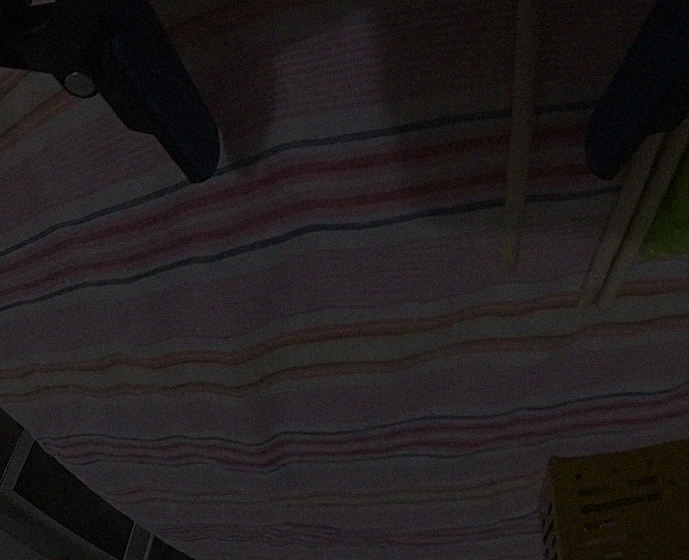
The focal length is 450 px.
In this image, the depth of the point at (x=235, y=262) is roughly 15.2 centimeters.
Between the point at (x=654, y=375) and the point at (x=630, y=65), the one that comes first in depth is the point at (x=630, y=65).
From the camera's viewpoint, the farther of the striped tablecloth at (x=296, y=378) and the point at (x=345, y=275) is the striped tablecloth at (x=296, y=378).
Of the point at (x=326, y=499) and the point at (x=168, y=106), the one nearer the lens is the point at (x=168, y=106).
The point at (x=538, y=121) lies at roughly 11.0 centimeters from the camera.
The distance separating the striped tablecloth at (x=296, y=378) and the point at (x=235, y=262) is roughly 6.2 centimeters.
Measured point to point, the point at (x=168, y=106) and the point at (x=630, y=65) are 9.9 centimeters apart.
